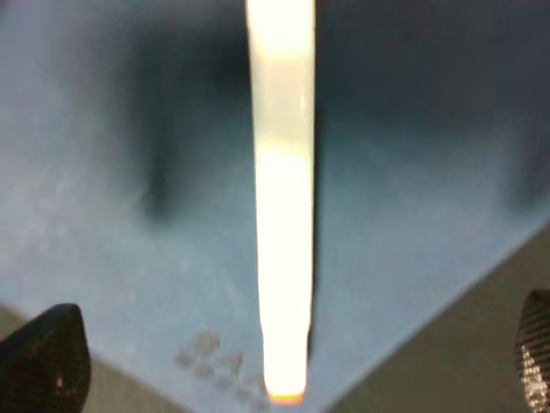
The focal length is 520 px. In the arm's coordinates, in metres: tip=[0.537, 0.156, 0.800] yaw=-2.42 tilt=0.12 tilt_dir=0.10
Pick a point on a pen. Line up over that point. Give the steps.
Pen: pixel (284, 216)
Going straight down, the gripper lands at: (301, 274)
Error right in the picture ≈ -0.005 m
Error up in the picture ≈ 0.019 m
Picture right, in the arm's axes = (cos(yaw), sin(yaw)) = (cos(-2.42), sin(-2.42)) = (-0.751, -0.661)
Picture up, in the arm's axes = (-sin(yaw), cos(yaw)) = (0.661, -0.751)
Move = error right × picture right + error up × picture up = -0.005 × (-0.751, -0.661) + 0.019 × (0.661, -0.751) = (0.016, -0.011) m
Goal = tip + move = (0.537, 0.156) + (0.016, -0.011) = (0.553, 0.145) m
Length of the move = √(0.016² + (-0.011)²) = 0.019 m
Lined up to begin with (within 0.02 m)? 0.019 < 0.02, so yes
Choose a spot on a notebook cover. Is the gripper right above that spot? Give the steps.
Notebook cover: pixel (130, 172)
Going straight down, the gripper lands at: (301, 274)
Error right in the picture ≈ -0.049 m
Error up in the picture ≈ 0.029 m
Picture right, in the arm's axes = (cos(yaw), sin(yaw)) = (cos(-2.42), sin(-2.42)) = (-0.751, -0.661)
Picture up, in the arm's axes = (-sin(yaw), cos(yaw)) = (0.661, -0.751)
Move = error right × picture right + error up × picture up = -0.049 × (-0.751, -0.661) + 0.029 × (0.661, -0.751) = (0.056, 0.011) m
Goal = tip + move = (0.537, 0.156) + (0.056, 0.011) = (0.593, 0.167) m
Length of the move = √(0.056² + 0.011²) = 0.057 m
Lined up (within 0.02 m)? 0.057 ≥ 0.02, so no
